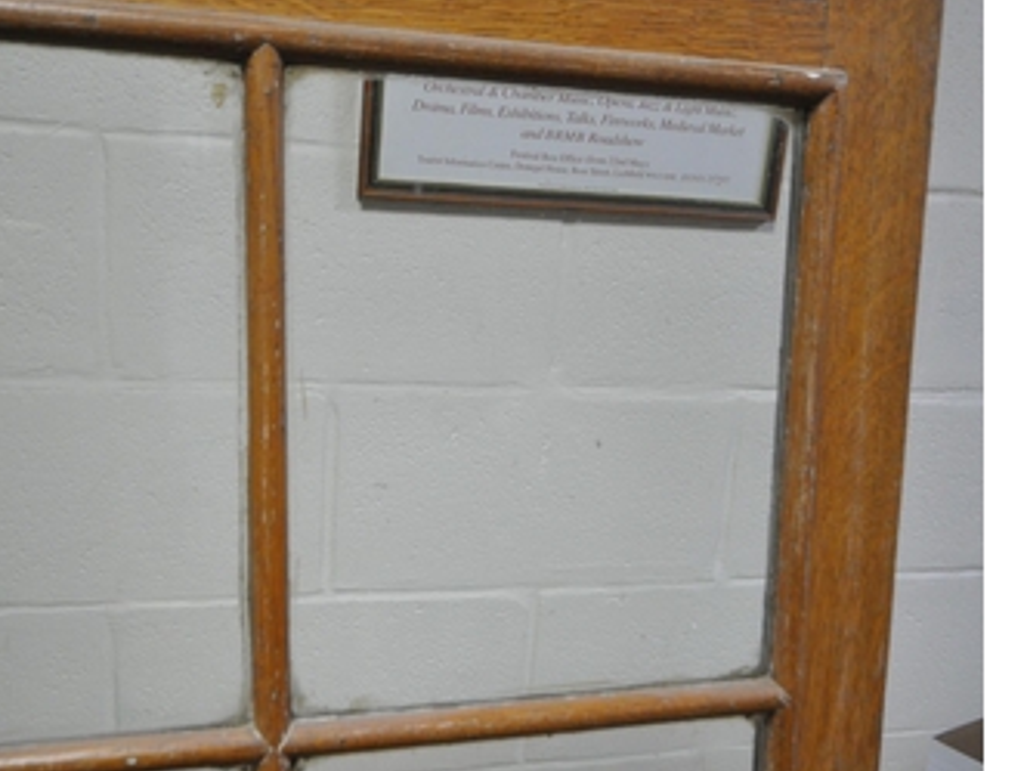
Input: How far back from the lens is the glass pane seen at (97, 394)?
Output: 96.1 centimeters.
